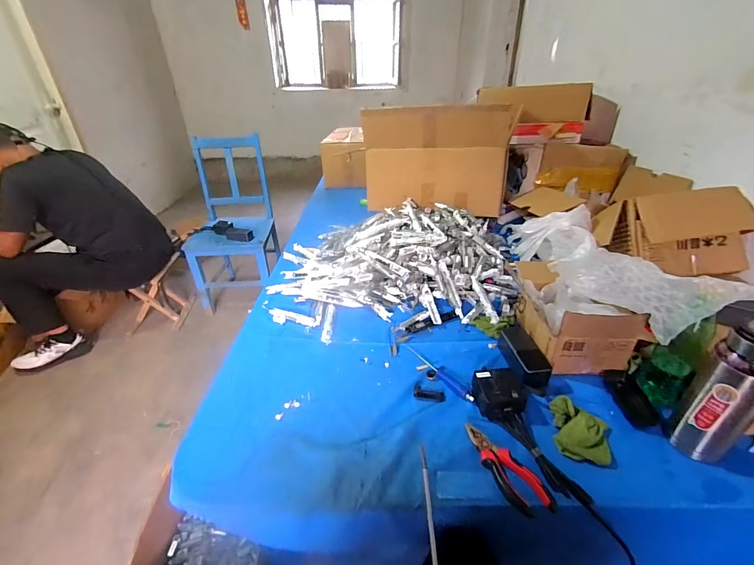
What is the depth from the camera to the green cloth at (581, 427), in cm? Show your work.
Edges: (553, 399), (611, 466)
Real span parallel to the image plane: about 15.0 cm
Span in the image = sqrt((611 - 553)^2 + (466 - 399)^2) = 89 px
Focal length: about 350 px
Depth = focal length * real span / span in the image = 350 * 15.0 / 89 = 59.0 cm
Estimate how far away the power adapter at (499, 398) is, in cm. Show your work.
Edges: (471, 394), (527, 394)
Real span parallel to the image plane: about 10.1 cm
Span in the image = 527 - 471 = 56 px
Depth = focal length * real span / span in the image = 350 * 10.1 / 56 = 63.1 cm
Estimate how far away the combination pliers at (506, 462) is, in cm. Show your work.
Edges: (470, 423), (547, 509)
Real span parallel to the image plane: about 17.6 cm
Span in the image = sqrt((547 - 470)^2 + (509 - 423)^2) = 115 px
Depth = focal length * real span / span in the image = 350 * 17.6 / 115 = 53.6 cm
